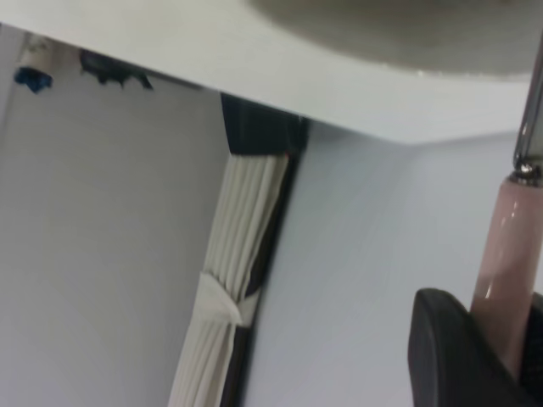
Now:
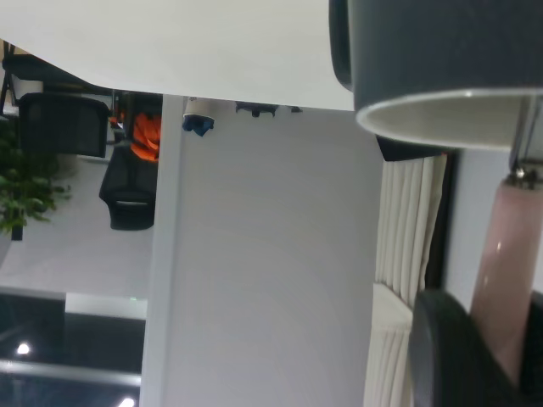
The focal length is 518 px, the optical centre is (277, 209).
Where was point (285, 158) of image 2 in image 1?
[128, 134]
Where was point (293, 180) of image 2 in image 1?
[134, 158]
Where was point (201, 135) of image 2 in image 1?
[35, 91]
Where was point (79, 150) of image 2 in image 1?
out of view
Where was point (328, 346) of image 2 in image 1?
[145, 335]
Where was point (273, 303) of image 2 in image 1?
[92, 285]
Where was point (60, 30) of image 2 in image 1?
out of view
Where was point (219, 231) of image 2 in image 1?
[40, 200]
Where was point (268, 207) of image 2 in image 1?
[102, 182]
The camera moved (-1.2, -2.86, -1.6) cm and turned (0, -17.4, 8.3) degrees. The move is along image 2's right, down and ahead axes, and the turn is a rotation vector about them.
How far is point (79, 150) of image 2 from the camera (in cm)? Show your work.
In image 1: out of view, so can't triangulate
Depth ≈ 295.1 cm
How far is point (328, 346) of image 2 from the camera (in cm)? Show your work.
In image 1: (145, 335)
Lens distortion: small
Corrected for the turn = (145, 335) rotated by (0, 17.4, -8.3) degrees = (324, 338)
Shift in y = 338 - 346 = -8 px, too small to triangulate
Depth ≈ 150.6 cm
